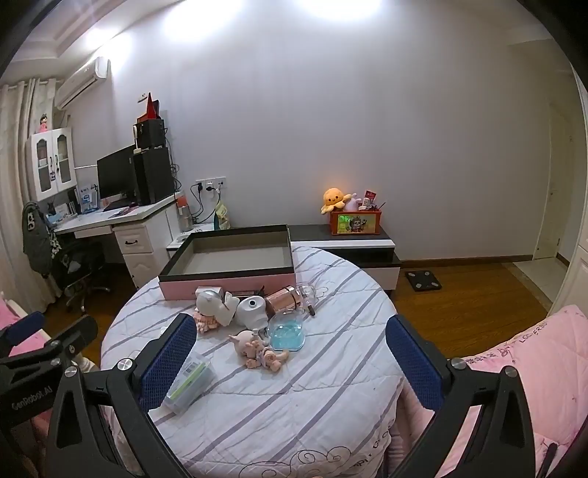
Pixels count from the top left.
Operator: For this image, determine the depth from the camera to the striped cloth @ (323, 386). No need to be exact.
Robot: 25 centimeters
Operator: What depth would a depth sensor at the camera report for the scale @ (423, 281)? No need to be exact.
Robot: 153 centimeters
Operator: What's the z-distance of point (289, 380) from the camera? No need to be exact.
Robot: 26 centimeters
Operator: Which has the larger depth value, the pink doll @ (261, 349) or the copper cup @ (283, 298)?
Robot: The copper cup
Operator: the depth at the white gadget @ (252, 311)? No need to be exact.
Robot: 34 centimeters
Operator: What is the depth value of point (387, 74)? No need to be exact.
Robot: 111 centimeters
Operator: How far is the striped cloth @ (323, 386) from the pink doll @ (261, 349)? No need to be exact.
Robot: 10 centimeters
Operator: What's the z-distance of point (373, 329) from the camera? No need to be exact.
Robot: 33 centimeters
